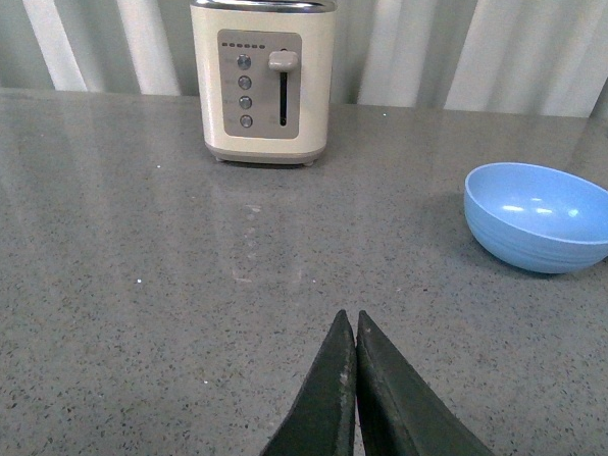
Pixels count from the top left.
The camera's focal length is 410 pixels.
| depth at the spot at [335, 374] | 7.4 centimeters. |
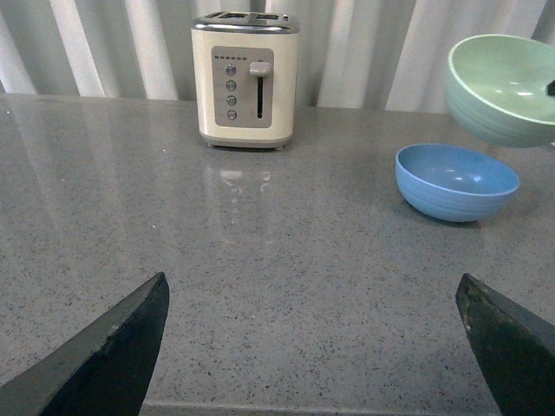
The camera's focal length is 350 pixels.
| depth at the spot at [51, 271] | 30.7 centimeters. |
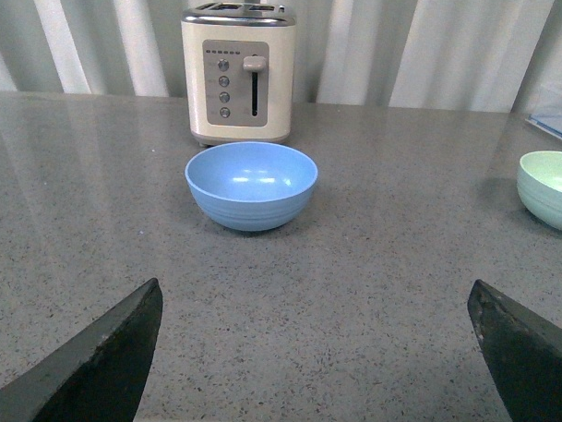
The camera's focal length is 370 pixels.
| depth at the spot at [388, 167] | 52.7 centimeters. |
